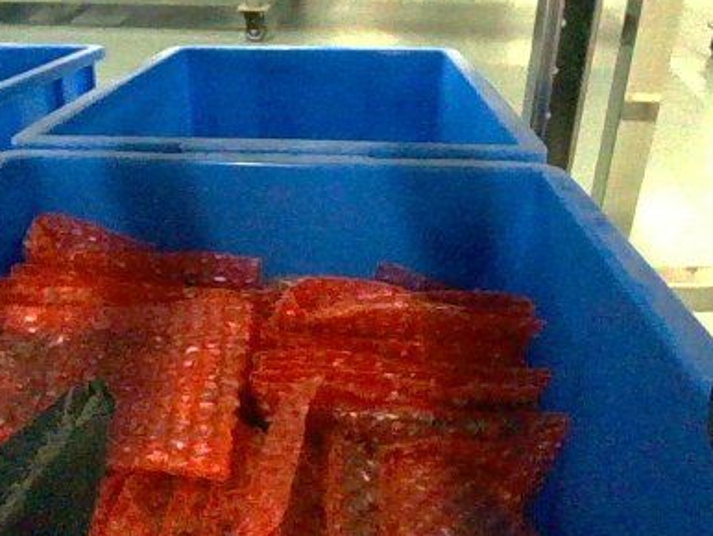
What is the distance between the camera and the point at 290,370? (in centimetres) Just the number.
36.0
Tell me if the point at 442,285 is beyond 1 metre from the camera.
No
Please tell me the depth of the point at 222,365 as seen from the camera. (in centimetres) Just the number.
35.2
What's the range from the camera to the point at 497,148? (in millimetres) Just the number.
490
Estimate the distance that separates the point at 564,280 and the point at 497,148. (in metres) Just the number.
0.144
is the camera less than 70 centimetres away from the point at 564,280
Yes
